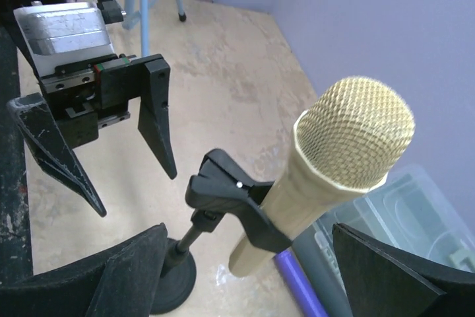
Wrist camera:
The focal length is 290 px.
Euclidean distance, fingertips → the microphone in m? Format: JSON -> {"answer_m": 0.071}
I'd like the distance from the camera to the tripod mic holder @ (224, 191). Use m. Format: JSON -> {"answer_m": 0.182}
How far left/right must the TCP travel to sit in line with the tripod mic holder in m? Format: JSON Count left as positive. -> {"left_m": 0.016}
